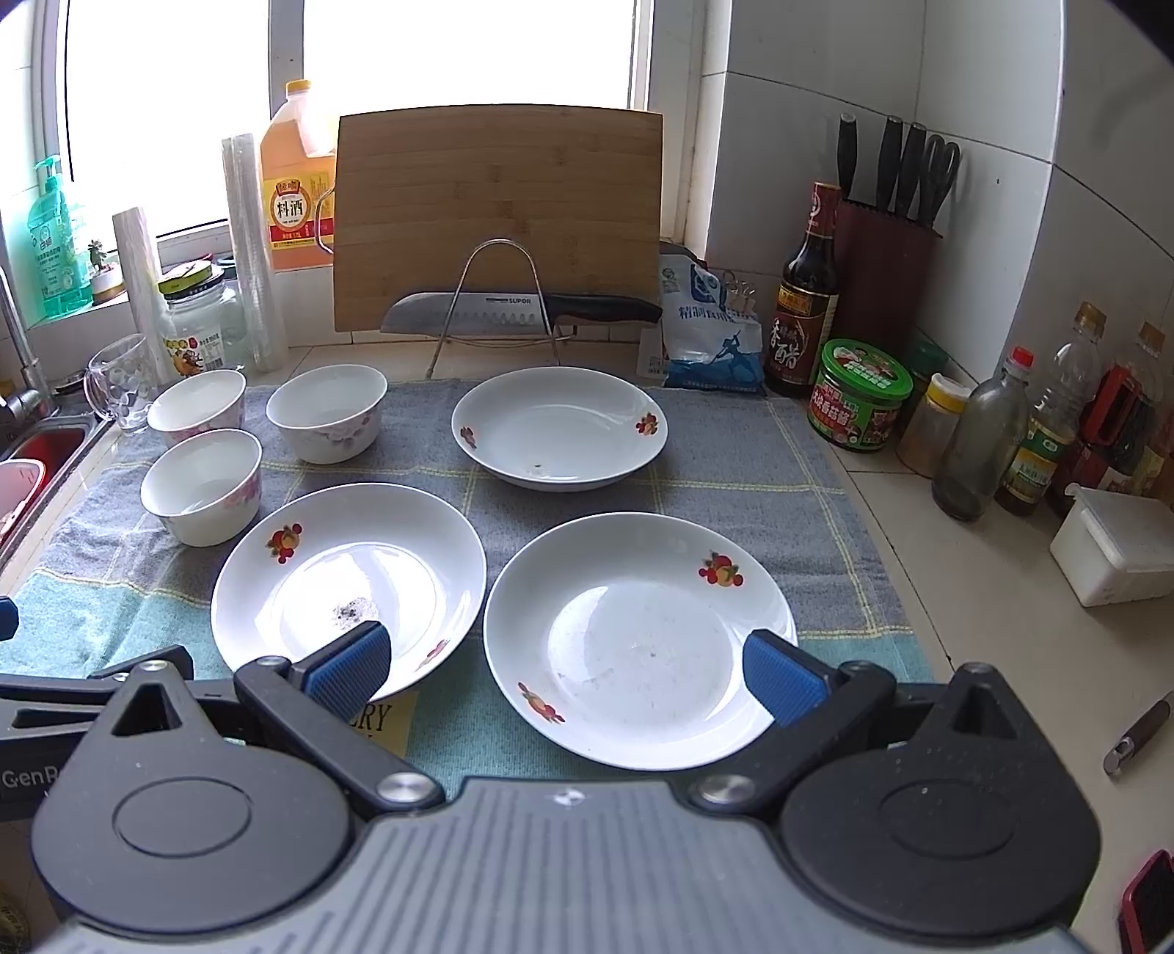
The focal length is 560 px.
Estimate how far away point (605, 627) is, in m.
0.354
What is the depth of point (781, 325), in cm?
55.1
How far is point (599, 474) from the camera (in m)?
0.467
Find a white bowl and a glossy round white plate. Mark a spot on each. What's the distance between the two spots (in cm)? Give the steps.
White bowl: at (320, 409), depth ≈ 50.0 cm
Glossy round white plate: at (548, 428), depth ≈ 51.4 cm
Gap across the image ≈ 22.5 cm
Depth gap = 51.4 − 50.0 = 1.4 cm
Straight-line distance = √(gap across the image² + depth gap²) = √(22.5² + 1.4²) = 22.5 cm
